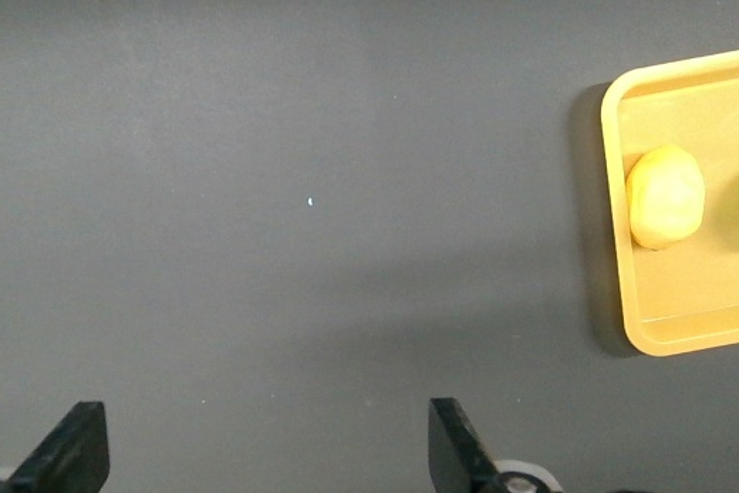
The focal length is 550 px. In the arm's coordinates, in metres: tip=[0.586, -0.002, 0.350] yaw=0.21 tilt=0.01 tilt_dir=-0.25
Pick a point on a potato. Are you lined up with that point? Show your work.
Potato: at (665, 198)
Spot straight below the gripper: (291, 259)
Offset right in the image: about 0.316 m
Offset up in the image: about 0.052 m
Image right, in the arm's axes = (cos(yaw), sin(yaw)) = (cos(0.21), sin(0.21)) = (0.978, 0.208)
Image up, in the arm's axes = (-sin(yaw), cos(yaw)) = (-0.208, 0.978)
Move = offset right * image right + offset up * image up = 0.316 * (0.978, 0.208) + 0.052 * (-0.208, 0.978) = (0.298, 0.117) m
Goal = tip + move = (0.586, -0.002) + (0.298, 0.117) = (0.884, 0.115) m
Length of the move = sqrt(0.298^2 + 0.117^2) = 0.320 m
Lined up (within 0.02 m)? 0.320 >= 0.02, so no
